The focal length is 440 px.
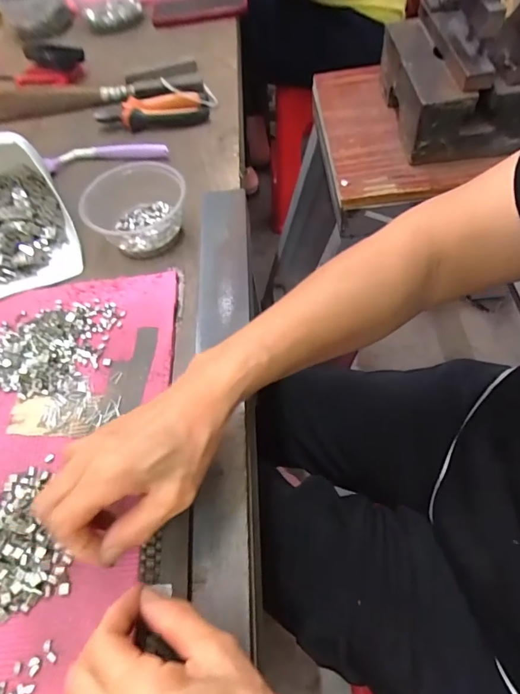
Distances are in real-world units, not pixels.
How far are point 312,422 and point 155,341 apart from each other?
0.904ft

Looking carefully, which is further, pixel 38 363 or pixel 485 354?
pixel 485 354

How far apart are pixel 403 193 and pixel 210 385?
15.46 inches

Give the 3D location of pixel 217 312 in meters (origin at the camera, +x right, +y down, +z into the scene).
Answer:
(-0.040, -0.032, 0.409)

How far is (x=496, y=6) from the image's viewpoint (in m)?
0.453

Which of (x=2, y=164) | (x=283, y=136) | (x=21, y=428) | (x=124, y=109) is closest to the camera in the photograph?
(x=21, y=428)

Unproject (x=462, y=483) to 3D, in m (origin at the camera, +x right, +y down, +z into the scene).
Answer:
(0.191, 0.129, 0.415)

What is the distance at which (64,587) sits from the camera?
0.963 ft

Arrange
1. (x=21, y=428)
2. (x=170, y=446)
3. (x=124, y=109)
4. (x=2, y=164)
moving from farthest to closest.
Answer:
(x=124, y=109)
(x=2, y=164)
(x=21, y=428)
(x=170, y=446)

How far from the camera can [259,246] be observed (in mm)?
1466

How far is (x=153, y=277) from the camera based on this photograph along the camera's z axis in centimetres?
43.3

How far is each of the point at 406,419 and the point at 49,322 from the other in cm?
43.0

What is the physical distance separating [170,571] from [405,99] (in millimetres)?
575

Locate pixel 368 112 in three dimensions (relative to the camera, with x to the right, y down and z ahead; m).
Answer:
(0.156, -0.337, 0.634)

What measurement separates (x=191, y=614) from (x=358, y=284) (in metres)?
0.231

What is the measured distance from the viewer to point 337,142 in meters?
0.594

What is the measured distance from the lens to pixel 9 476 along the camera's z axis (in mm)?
336

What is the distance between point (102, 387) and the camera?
1.227ft

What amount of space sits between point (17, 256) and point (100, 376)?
18.3 cm

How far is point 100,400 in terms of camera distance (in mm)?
368

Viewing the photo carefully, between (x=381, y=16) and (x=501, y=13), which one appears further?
(x=381, y=16)

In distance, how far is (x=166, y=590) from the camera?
28.1 centimetres
